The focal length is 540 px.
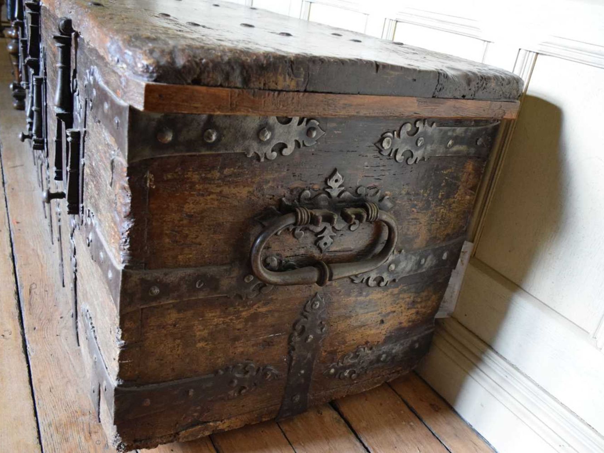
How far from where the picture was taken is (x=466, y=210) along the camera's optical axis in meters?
1.06

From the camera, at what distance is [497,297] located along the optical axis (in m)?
1.10

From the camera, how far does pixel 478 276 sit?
1.14 metres

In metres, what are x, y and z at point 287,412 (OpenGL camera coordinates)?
(-0.03, -0.36, -1.04)

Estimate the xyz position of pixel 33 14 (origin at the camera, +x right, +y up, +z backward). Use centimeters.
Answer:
(-71, 56, -141)

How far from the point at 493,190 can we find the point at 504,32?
307 millimetres

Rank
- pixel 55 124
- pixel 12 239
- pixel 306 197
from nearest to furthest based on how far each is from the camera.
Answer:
pixel 306 197
pixel 55 124
pixel 12 239

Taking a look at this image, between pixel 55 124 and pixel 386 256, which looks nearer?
pixel 386 256

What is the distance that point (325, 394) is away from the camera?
1079mm

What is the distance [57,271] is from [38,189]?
0.57 m

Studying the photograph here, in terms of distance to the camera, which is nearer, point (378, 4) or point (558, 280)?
point (558, 280)

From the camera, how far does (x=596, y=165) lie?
91cm

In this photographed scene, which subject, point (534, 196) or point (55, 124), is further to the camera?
point (55, 124)

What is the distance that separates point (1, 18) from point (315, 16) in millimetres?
5073

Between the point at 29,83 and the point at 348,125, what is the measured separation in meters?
1.37

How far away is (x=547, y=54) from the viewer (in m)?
0.97

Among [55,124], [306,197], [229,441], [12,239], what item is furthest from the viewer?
[12,239]

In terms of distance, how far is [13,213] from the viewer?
1726 mm

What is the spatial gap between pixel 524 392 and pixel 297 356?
45cm

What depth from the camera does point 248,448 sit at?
0.99m

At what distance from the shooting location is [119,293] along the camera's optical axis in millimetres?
750

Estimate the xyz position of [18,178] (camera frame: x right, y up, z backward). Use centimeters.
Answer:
(-105, 18, -197)

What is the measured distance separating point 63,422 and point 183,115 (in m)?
0.65
